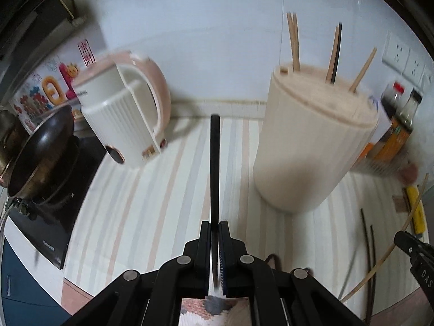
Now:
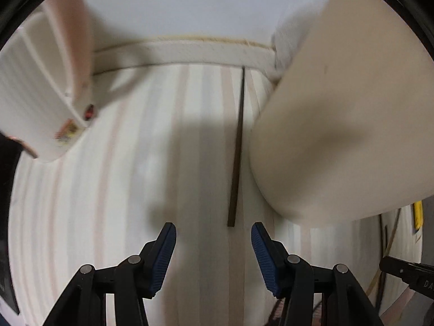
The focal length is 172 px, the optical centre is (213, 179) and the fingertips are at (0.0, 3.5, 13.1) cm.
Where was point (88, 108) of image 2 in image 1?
[162, 140]
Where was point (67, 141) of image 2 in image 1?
[147, 158]
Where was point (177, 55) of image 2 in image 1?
[216, 111]
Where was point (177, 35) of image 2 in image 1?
[215, 99]
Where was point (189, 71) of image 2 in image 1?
[223, 123]
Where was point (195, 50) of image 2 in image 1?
[226, 109]
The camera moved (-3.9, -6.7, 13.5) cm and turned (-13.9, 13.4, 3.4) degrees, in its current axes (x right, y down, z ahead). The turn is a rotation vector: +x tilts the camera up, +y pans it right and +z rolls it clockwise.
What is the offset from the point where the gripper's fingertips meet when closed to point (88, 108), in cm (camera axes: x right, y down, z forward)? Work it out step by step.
In image 1: (162, 140)
Lens distortion: too large to triangulate
Estimated depth ≈ 15.8 cm
Right of the camera ≈ -15.4 cm
Down from the camera ≈ -8.8 cm
From the fingertips = (right, down, depth) − fingertips = (-15.4, -8.8, 15.8) − (0.0, 3.5, 13.1) = (-15.4, -12.3, 2.7) cm
Between the fingers? no
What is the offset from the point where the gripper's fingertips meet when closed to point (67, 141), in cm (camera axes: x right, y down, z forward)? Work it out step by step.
In image 1: (147, 158)
Lens distortion: too large to triangulate
Estimated depth ≈ 15.2 cm
Right of the camera ≈ -18.0 cm
Down from the camera ≈ -4.6 cm
From the fingertips = (right, down, depth) − fingertips = (-18.0, -4.6, 15.2) − (0.0, 3.5, 13.1) = (-18.0, -8.1, 2.1) cm
Between the fingers? no
